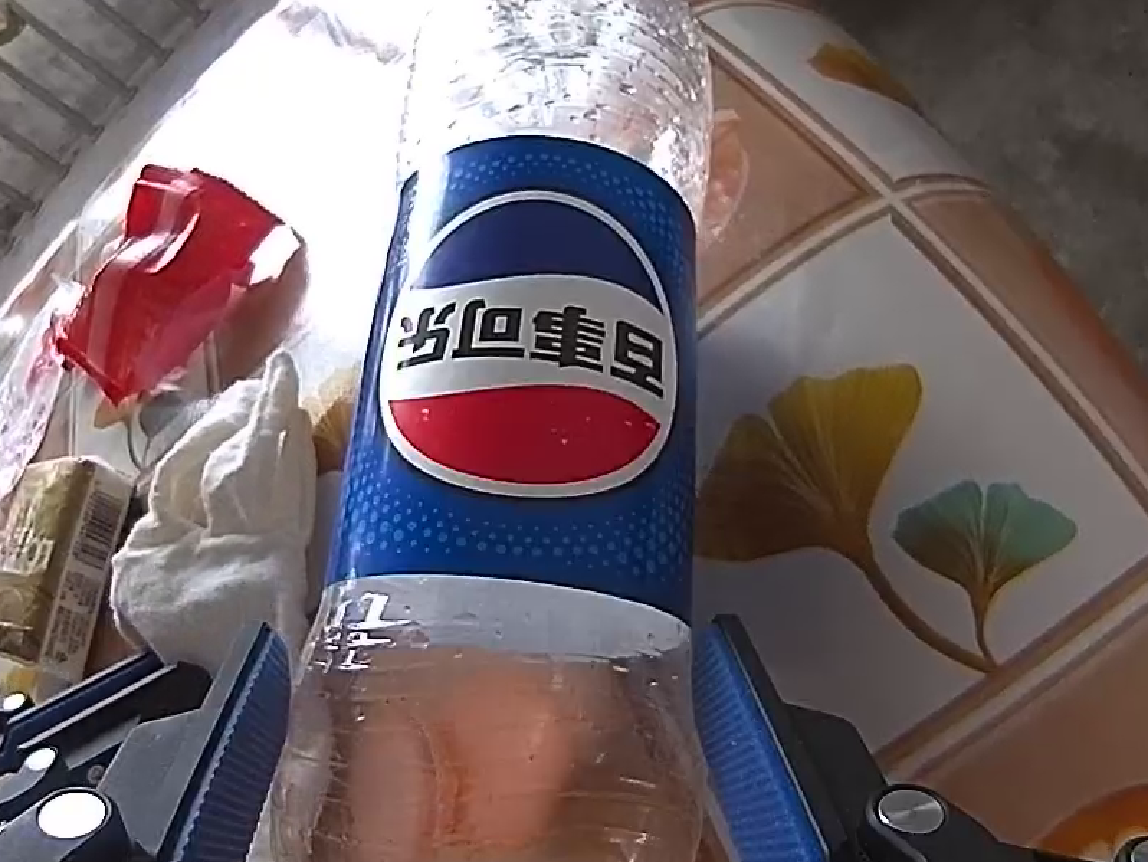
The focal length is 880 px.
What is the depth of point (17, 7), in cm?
184.4
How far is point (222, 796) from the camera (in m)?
0.092
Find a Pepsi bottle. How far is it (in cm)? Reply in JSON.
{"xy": [488, 782], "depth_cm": 10.8}
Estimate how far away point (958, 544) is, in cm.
13.9
